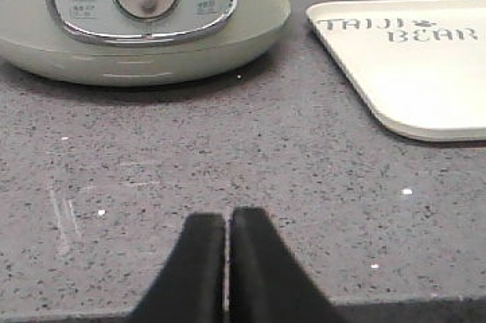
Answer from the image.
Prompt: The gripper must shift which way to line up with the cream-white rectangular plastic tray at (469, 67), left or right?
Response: With the gripper as reference, the cream-white rectangular plastic tray at (469, 67) sits to the right.

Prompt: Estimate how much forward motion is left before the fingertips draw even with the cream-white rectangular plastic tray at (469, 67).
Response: The approach-axis offset between the TCP and the cream-white rectangular plastic tray at (469, 67) is 37.0 cm.

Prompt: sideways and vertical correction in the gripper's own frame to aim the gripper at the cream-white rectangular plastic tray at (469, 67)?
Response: The sideways and vertical offset from the gripper's axis to the cream-white rectangular plastic tray at (469, 67) is 19.4 cm to the right and 10.1 cm down.

